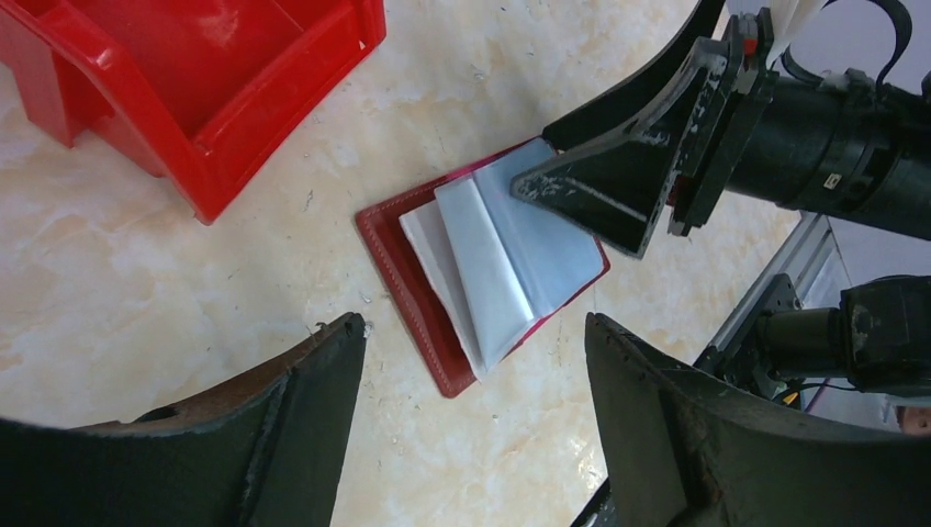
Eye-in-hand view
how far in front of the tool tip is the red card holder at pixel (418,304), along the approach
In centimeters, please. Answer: 5.5 cm
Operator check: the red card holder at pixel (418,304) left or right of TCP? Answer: left
